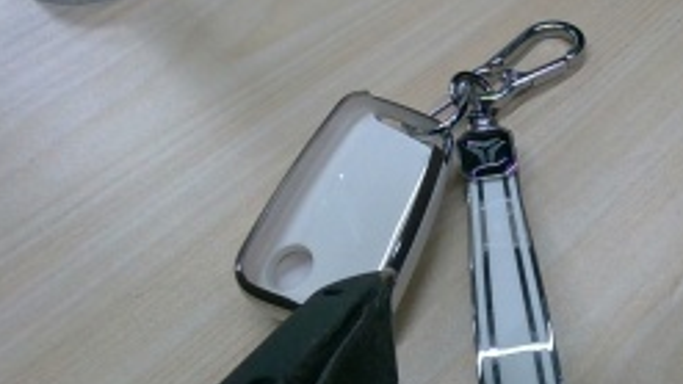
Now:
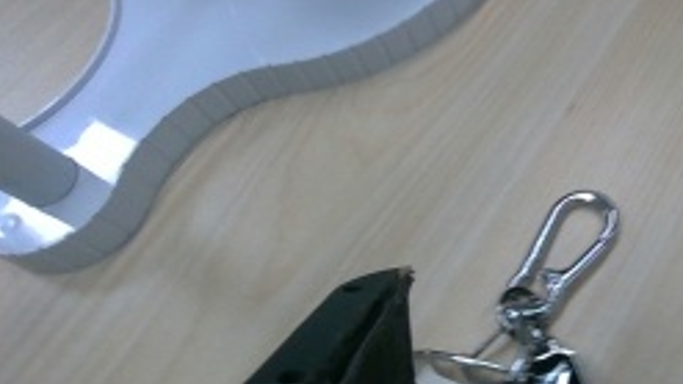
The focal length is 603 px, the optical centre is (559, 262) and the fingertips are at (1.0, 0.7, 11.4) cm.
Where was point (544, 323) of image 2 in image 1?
[493, 111]
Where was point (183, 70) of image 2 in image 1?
out of view
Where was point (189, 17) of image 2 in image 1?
out of view
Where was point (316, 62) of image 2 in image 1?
out of view
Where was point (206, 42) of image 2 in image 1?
out of view
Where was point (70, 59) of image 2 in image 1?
out of view
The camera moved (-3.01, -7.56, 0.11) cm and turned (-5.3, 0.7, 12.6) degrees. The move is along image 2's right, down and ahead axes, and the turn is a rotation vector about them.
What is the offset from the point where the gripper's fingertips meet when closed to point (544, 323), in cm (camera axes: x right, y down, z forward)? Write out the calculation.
Same point in image 1: (493, 111)
Lens distortion: small
Corrected for the turn = (493, 111) rotated by (5.3, -0.7, -12.6) degrees = (445, 70)
Parallax in y = 70 − 323 = -253 px
Pixels from centre = 70 − 262 = -192 px
Depth = (focal length × move down − pixels from centre × move ahead) / parallax = (603 × (-7.56) − (-192) × 0.11) / (-253) = (-4558.68 − (-21.12)) / (-253) = -4537.56 / (-253) = 17.9 cm
Right of the camera = (x − centre x) × depth / focal length = (544 − 559) × 17.9 / 603 = -0.4 cm
Down from the camera = (y − centre y) × depth / focal length = (323 − 262) × 17.9 / 603 = 1.8 cm
Offset = (right, down, depth) − fingertips = (-0.4, 1.8, 17.9) − (1.0, 0.7, 11.4) = (-1.4, 1.1, 6.5) cm
Between the fingers? no
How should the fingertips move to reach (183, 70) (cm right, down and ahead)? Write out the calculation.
Same point in image 1: out of view, so can't triangulate
Depth ≈ 22.0 cm
Right of the camera ≈ -13.9 cm
Down from the camera ≈ -7.1 cm
Offset = (right, down, depth) − fingertips = (-13.9, -7.1, 22.0) − (1.0, 0.7, 11.4) = (-14.9, -7.8, 10.6) cm
Between the fingers? no
